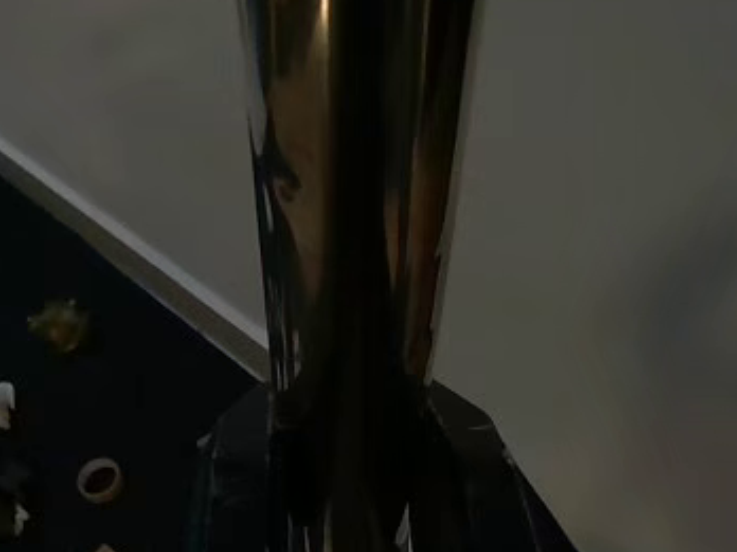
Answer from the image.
**Question:** From where the camera stands, is the spot at <13, 163> or the spot at <286, 360> closer?
A) the spot at <286, 360> B) the spot at <13, 163>
**Answer:** A

**Question:** From where the camera stands, is the spot at <447, 413> or the spot at <54, 352> closer?
A) the spot at <54, 352> B) the spot at <447, 413>
**Answer:** B

**Question:** From where the camera stands, is the spot at <244, 330> or the spot at <462, 409> closer?
A) the spot at <244, 330> B) the spot at <462, 409>
**Answer:** B

